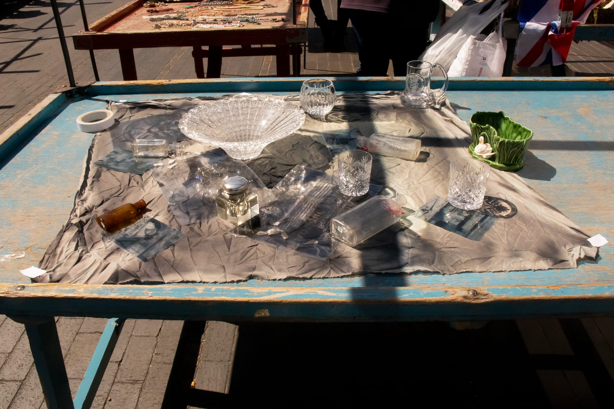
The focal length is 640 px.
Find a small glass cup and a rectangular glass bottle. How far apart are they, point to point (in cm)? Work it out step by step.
Small glass cup: pixel (467, 183), depth ≈ 113.4 cm
Rectangular glass bottle: pixel (238, 204), depth ≈ 108.7 cm
Offset across the image ≈ 40.5 cm
Depth offset = 113.4 - 108.7 = 4.7 cm
Total distance = sqrt(offset across the image^2 + depth offset^2) = sqrt(40.5^2 + 4.7^2) = 40.8 cm
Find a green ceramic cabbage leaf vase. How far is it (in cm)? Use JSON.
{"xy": [500, 140], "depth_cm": 123.6}
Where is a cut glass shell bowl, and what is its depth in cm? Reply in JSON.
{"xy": [242, 123], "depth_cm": 138.7}
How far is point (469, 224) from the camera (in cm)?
109.5
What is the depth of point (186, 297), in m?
0.953
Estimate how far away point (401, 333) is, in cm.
167.8
